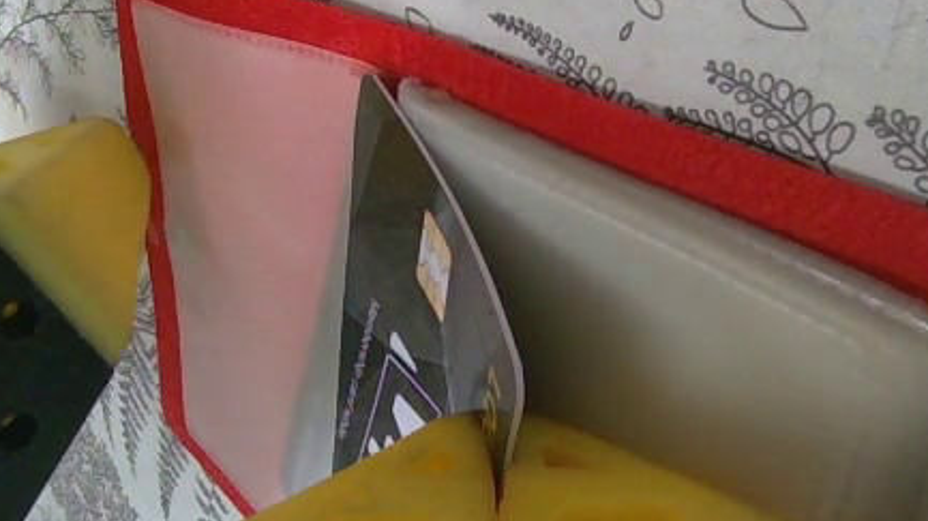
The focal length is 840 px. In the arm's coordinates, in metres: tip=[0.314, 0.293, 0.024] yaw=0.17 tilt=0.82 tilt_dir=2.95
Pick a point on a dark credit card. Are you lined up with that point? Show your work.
Dark credit card: pixel (403, 305)
Where the gripper would land if it went straight down: (565, 422)
Offset right in the image ~ -0.021 m
Offset up in the image ~ 0.011 m
Image right, in the arm's axes = (cos(yaw), sin(yaw)) = (cos(0.17), sin(0.17)) = (0.986, 0.169)
Image up, in the arm's axes = (-sin(yaw), cos(yaw)) = (-0.169, 0.986)
Move = offset right * image right + offset up * image up = -0.021 * (0.986, 0.169) + 0.011 * (-0.169, 0.986) = (-0.023, 0.007) m
Target = tip + move = (0.314, 0.293) + (-0.023, 0.007) = (0.291, 0.300) m
Length of the move = sqrt((-0.023)**2 + 0.007**2) = 0.024 m
Lined up (within 0.02 m)? 0.024 >= 0.02, so no
